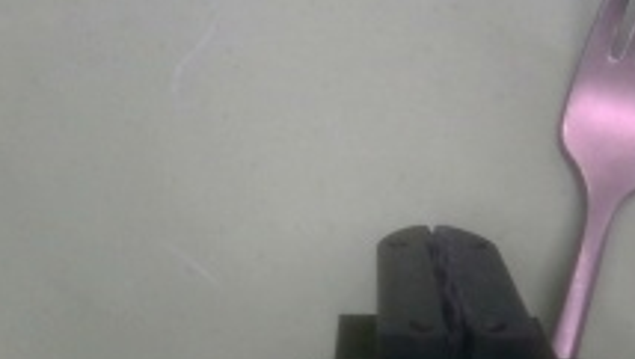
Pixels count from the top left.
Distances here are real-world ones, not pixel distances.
[request] What is the Euclidean distance between the spot at (x=295, y=155) and the spot at (x=333, y=51)? Tell me briefly.
[reply] Roughly 0.02 m in a straight line.
[request] Where along the depth axis is the spot at (x=295, y=155), counting from the camera? Tell me briefly.
[reply] Close to 0.13 m.
[request] How far does the camera sit from the spot at (x=117, y=161)? Answer in a sentence.
[reply] I'd estimate 0.14 m.
[request] What's the range from the camera to the spot at (x=271, y=307)? Tell me briefly.
[reply] About 0.12 m.
[request] i need the depth for the spot at (x=532, y=81)
Tell me briefly.
[reply] 0.13 m or so.
[request] Is the spot at (x=333, y=51) nearer the camera than the spot at (x=633, y=313), or is it the reverse? Tell me briefly.
[reply] The spot at (x=633, y=313).
